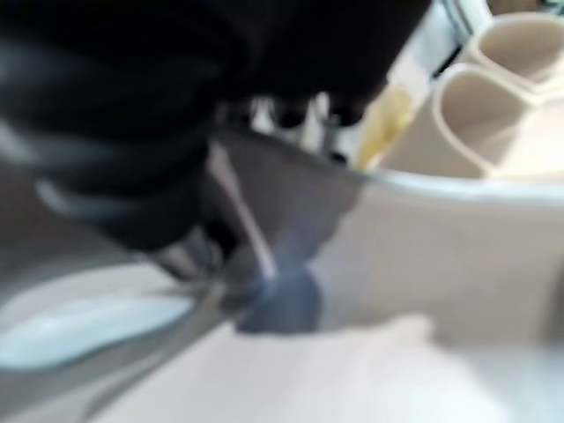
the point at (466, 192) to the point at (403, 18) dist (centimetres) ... 6
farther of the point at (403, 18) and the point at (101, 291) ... point at (101, 291)
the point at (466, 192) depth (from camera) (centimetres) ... 10
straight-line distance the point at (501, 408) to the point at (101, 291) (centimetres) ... 17
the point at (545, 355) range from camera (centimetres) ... 9
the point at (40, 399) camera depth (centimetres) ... 12
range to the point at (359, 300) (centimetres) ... 11
